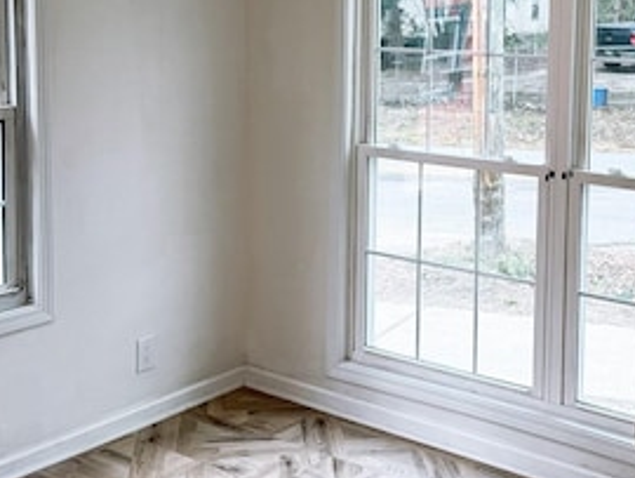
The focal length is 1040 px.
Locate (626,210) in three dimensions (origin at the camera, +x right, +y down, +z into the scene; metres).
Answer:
(1.02, -0.09, 3.38)

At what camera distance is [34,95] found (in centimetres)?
353

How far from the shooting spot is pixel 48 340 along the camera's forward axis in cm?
376

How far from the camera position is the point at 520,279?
3.69 metres

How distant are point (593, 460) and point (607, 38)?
4.60ft

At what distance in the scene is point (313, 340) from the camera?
4.28 meters

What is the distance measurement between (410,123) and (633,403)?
128 centimetres

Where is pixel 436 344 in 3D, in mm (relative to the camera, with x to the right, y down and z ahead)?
(454, 397, 3993)

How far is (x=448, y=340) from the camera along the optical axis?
3.96 meters

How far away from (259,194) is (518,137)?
1212mm

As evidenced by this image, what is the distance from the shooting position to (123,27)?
3742mm

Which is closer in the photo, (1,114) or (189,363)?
(1,114)

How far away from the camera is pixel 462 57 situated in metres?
3.69

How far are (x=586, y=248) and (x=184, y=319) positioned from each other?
1.64m

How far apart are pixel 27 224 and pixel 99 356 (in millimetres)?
594

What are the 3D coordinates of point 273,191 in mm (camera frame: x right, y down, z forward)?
(-174, -197, 4289)

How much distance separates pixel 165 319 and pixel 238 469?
2.30 feet

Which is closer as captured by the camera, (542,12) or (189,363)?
(542,12)

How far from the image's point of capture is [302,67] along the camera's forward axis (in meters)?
4.07

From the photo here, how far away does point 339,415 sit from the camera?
4.21 metres
